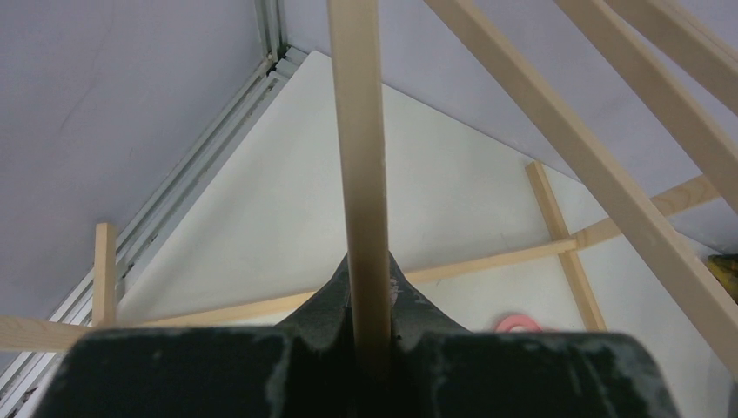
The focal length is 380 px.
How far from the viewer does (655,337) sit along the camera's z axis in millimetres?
516

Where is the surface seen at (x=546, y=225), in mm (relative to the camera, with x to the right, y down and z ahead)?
(254, 23, 554)

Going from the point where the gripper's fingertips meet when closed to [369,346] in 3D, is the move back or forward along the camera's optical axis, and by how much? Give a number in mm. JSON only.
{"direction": "back", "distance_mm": 70}

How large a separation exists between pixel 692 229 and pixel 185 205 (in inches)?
29.14

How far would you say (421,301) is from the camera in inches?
3.71

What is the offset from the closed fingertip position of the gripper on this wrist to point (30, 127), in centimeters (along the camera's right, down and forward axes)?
(-29.9, -9.1, 17.6)

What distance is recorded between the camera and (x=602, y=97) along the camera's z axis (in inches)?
18.05

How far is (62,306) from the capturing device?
1.496 ft

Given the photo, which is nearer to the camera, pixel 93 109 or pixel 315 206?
pixel 93 109

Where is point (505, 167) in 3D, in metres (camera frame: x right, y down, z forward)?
(0.201, -0.066, 0.580)

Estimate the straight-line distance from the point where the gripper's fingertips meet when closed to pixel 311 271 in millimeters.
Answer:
345

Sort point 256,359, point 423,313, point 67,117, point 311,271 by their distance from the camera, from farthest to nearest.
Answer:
point 311,271 → point 67,117 → point 423,313 → point 256,359

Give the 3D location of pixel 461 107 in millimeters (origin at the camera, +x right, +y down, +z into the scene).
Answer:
(133, -157, 575)

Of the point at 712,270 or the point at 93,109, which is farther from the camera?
the point at 712,270

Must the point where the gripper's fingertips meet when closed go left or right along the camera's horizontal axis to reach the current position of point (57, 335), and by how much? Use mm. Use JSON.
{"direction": "left", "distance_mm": 277}

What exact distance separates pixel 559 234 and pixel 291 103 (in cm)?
43.7

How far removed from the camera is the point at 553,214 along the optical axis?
54.1cm

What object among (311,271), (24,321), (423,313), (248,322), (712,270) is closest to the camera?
(423,313)

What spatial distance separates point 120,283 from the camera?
45.0 centimetres

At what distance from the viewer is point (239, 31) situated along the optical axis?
0.529 meters

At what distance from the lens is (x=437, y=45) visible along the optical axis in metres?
0.504

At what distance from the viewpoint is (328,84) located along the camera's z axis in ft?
1.933

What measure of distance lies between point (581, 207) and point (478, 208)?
170mm

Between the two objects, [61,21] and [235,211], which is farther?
[235,211]

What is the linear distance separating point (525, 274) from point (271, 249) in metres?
0.346

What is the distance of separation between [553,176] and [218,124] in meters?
0.521

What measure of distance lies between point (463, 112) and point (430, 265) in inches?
9.69
